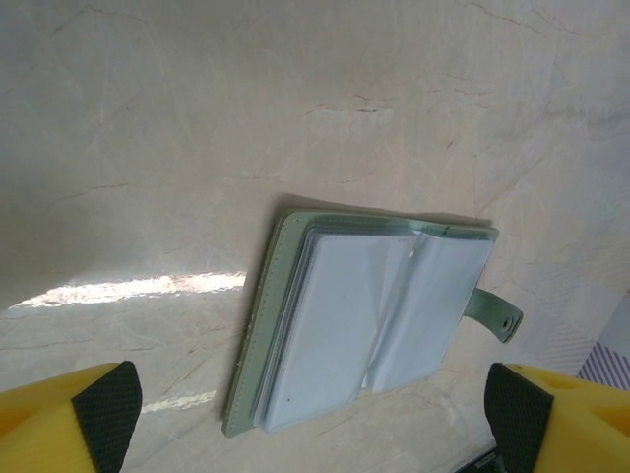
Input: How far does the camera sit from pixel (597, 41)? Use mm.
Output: That's 217 mm.
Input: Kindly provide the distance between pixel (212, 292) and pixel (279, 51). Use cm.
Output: About 8.2 cm apart.
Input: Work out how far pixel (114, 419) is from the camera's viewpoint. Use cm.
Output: It's 8.2 cm away.
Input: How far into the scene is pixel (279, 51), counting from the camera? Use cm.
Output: 11.5 cm.
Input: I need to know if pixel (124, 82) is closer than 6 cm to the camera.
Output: No
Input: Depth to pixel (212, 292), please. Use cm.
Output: 13.7 cm.
